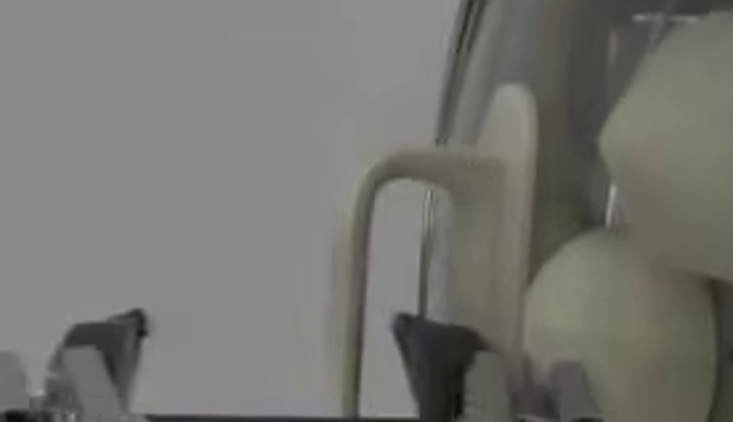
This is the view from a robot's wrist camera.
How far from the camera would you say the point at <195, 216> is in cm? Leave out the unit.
55.9
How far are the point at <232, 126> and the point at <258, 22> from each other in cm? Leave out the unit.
6.9
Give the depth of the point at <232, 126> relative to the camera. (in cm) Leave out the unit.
56.0
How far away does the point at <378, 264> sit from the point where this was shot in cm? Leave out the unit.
58.7
